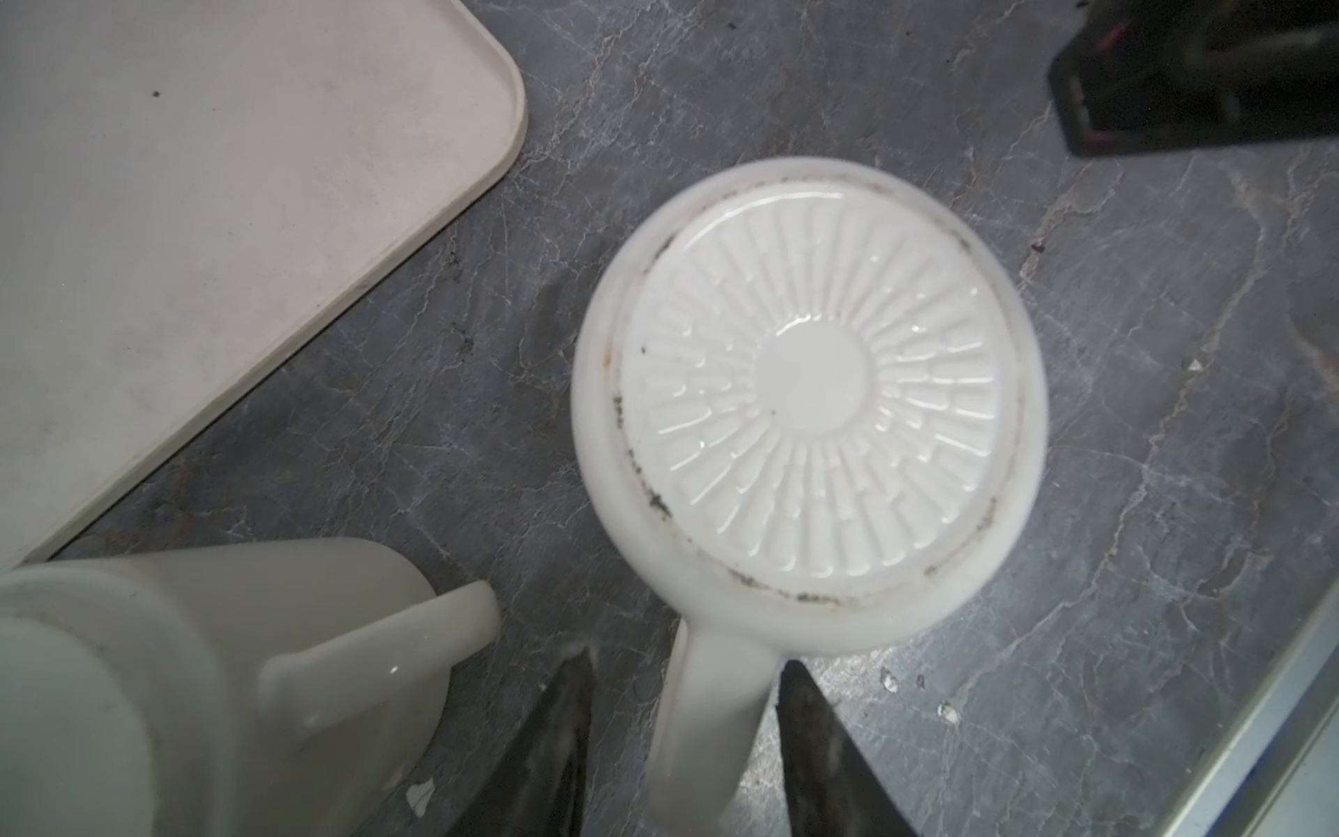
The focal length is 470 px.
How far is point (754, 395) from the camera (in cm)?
8.4
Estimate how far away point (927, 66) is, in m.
0.197
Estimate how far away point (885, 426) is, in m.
0.083
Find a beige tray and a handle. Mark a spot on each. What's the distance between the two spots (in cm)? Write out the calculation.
Beige tray: at (239, 149), depth ≈ 18.5 cm
Handle: at (722, 669), depth ≈ 8.2 cm
Gap in the image plane ≈ 23.1 cm
Depth gap = 18.5 - 8.2 = 10.3 cm
Distance = √(gap in the image plane² + depth gap²) = √(23.1² + 10.3²) = 25.3 cm
